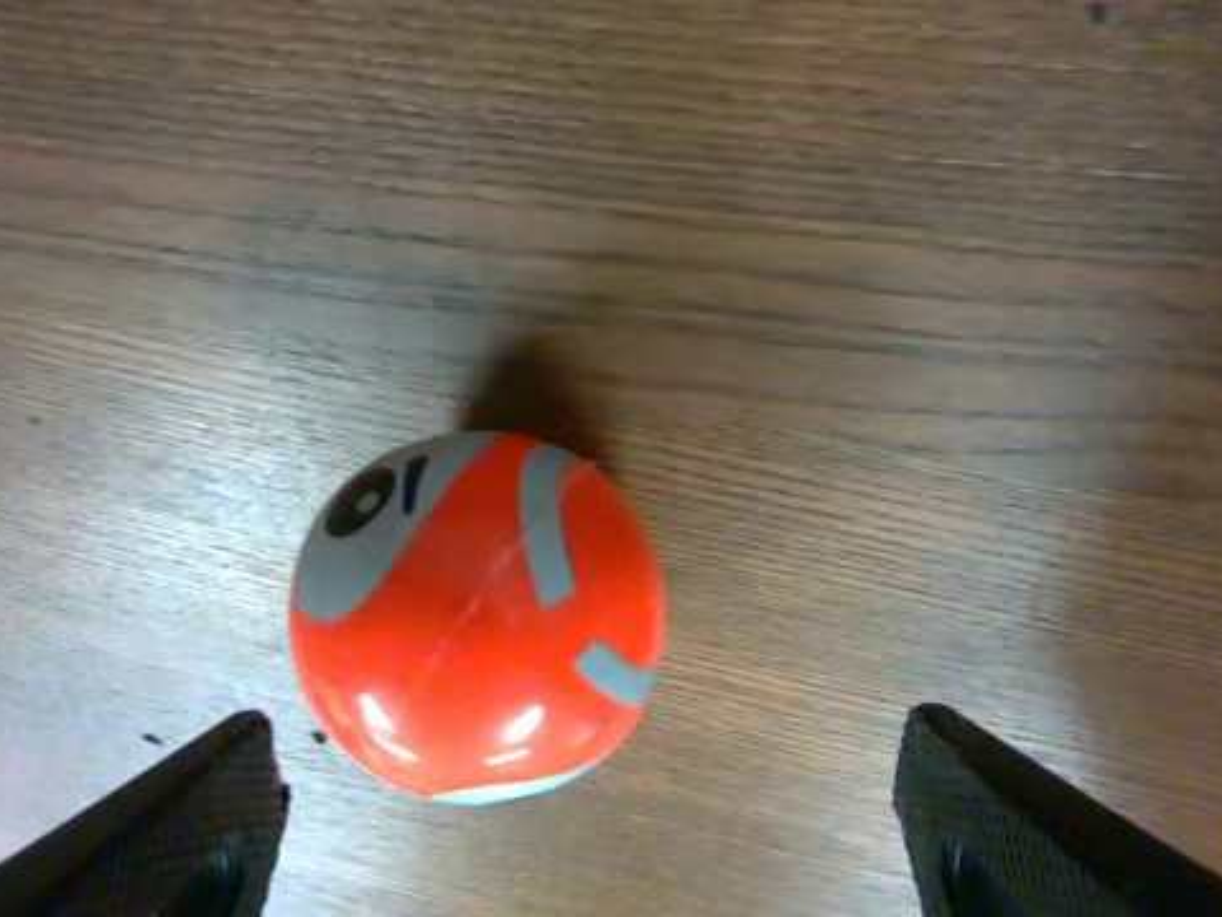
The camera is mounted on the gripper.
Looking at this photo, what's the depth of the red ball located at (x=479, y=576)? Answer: Close to 4.5 in.
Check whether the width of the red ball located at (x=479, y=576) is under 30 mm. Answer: no
